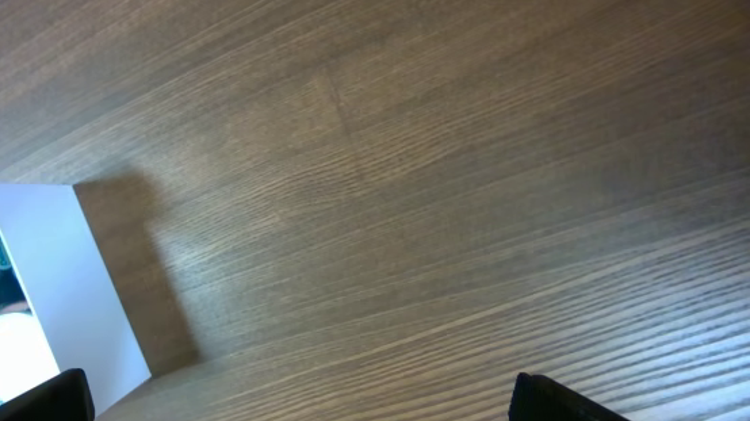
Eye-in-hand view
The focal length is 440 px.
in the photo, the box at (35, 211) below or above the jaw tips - above
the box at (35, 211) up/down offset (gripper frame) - 0.058 meters down
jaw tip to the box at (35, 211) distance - 0.338 meters
